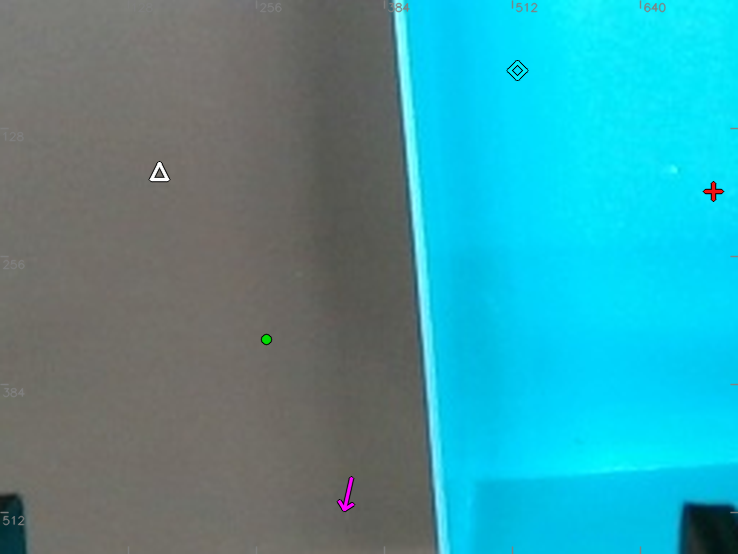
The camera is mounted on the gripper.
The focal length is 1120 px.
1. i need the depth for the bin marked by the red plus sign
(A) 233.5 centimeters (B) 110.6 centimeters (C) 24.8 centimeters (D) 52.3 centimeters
D
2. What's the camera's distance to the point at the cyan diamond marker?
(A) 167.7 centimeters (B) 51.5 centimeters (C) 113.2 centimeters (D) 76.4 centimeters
B
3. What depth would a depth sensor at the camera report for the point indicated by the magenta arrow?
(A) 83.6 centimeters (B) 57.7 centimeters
B
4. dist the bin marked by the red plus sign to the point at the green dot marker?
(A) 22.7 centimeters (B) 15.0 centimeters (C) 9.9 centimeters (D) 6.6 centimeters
A
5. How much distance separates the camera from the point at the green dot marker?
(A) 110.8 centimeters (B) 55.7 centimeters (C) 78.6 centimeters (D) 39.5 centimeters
B
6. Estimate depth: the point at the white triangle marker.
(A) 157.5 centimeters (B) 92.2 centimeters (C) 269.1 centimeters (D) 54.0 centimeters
D
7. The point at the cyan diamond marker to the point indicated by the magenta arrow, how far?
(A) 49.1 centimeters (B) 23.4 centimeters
B
